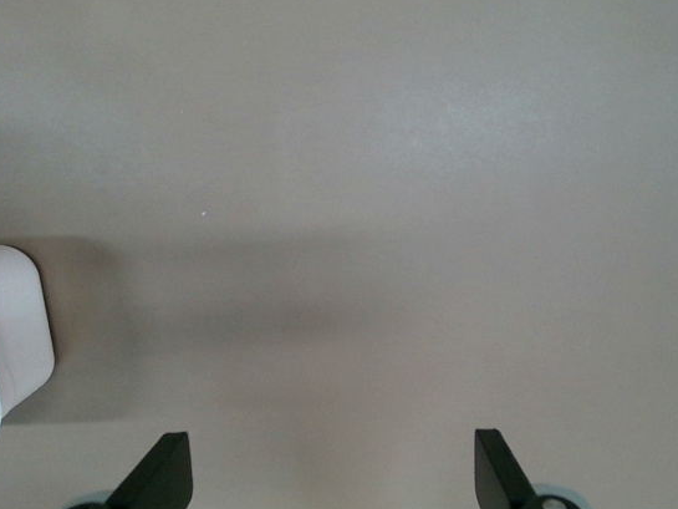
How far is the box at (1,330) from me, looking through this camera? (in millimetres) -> 546 mm
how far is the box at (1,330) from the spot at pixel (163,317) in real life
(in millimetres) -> 171 mm
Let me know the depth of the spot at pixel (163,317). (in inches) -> 25.2 in
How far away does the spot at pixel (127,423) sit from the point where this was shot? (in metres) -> 0.671 m
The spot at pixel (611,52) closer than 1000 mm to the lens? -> yes
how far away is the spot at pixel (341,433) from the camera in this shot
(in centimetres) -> 64.4 cm
